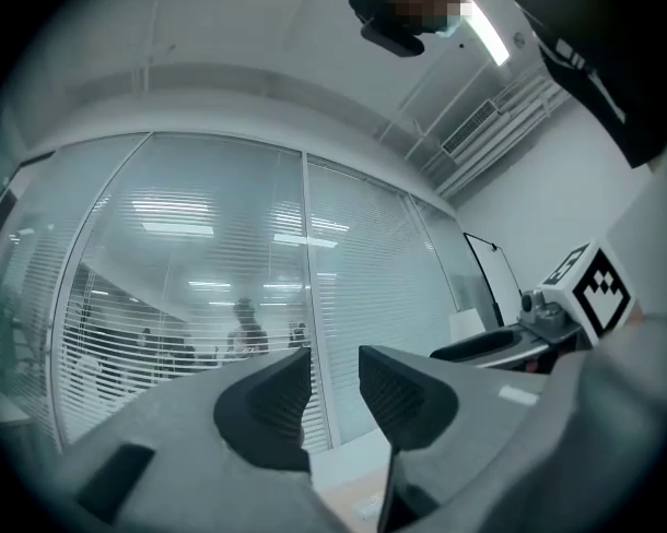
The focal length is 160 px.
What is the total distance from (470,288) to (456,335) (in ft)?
3.623

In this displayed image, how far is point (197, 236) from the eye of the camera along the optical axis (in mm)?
523

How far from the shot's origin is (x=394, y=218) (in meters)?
1.149

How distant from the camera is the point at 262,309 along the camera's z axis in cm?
54.0

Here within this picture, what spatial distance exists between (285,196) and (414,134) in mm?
2025

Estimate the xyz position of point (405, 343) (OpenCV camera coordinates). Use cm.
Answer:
(34.8, 37.7, 72.4)

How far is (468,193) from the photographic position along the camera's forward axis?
190.1 centimetres

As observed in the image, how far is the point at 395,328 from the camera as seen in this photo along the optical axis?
74.0 cm

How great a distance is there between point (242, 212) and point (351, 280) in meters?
0.578

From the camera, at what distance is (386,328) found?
72.1cm

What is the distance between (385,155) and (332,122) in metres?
0.710

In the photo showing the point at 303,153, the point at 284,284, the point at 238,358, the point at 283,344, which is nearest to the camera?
the point at 238,358

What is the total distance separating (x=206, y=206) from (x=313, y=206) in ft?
1.686

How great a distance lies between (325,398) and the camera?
1.553 feet

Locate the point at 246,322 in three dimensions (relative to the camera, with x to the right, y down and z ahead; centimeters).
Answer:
(-28.9, 18.8, 49.7)

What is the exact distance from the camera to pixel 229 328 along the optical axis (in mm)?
465

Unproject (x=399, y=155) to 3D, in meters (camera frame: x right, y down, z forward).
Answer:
(0.931, -1.571, 1.979)

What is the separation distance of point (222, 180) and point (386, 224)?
3.271 ft

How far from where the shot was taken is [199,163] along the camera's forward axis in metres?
0.636

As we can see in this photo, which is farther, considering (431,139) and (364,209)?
(431,139)

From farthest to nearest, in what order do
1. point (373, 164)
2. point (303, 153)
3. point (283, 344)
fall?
point (373, 164) > point (303, 153) > point (283, 344)

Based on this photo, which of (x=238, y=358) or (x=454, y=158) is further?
(x=454, y=158)

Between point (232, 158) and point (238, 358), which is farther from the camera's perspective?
point (232, 158)
